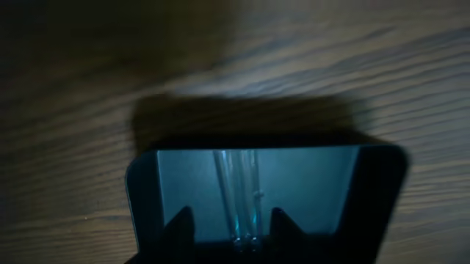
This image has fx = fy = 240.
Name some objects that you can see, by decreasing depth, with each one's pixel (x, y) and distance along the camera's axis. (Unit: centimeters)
- dark rectangular tray: [341, 188]; 21.0 cm
- clear glass tube: [237, 169]; 19.1 cm

